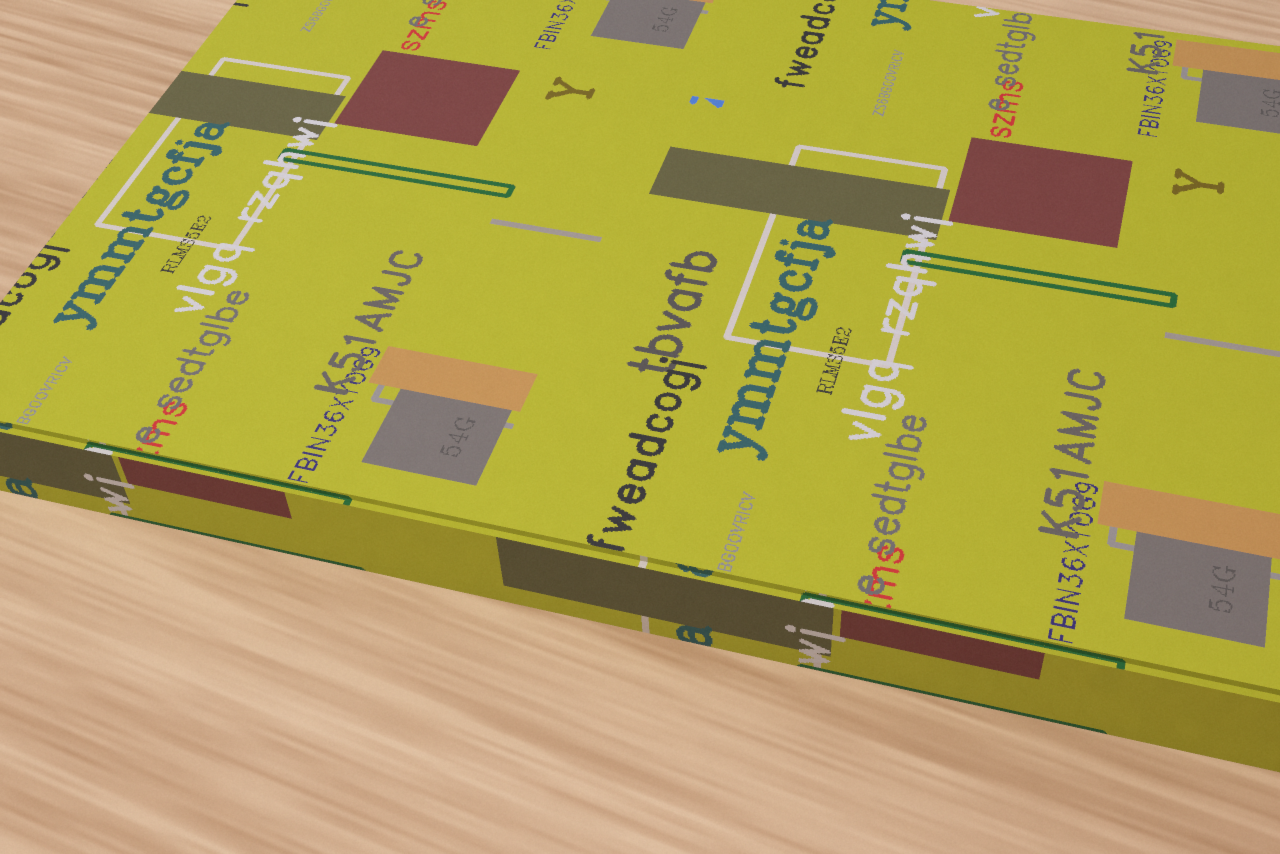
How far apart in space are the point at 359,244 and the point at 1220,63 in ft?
0.445

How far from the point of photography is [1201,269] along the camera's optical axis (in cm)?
24.3

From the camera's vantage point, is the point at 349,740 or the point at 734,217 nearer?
the point at 349,740

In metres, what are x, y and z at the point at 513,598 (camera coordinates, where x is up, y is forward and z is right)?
(-0.022, 0.226, -0.016)

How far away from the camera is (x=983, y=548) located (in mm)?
212

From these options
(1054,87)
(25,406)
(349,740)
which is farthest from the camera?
(1054,87)

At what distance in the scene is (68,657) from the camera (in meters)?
0.224

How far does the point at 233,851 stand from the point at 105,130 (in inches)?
5.65

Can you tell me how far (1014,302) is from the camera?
240mm

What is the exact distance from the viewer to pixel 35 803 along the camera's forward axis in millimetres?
210

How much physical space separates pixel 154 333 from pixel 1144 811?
0.469 feet

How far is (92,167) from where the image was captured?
29.2cm

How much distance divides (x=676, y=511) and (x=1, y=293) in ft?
0.394

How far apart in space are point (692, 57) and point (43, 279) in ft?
0.345

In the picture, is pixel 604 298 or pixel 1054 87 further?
pixel 1054 87

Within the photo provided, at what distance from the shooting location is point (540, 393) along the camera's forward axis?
232 mm

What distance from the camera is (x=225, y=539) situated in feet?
0.774

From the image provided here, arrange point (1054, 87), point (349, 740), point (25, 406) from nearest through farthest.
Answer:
1. point (349, 740)
2. point (25, 406)
3. point (1054, 87)

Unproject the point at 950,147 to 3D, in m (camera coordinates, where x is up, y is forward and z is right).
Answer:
(0.042, 0.263, 0.046)

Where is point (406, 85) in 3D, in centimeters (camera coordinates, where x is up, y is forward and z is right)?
(5.4, 28.0, -3.7)

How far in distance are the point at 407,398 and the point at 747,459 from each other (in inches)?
1.81

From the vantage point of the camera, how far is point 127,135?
0.975 feet
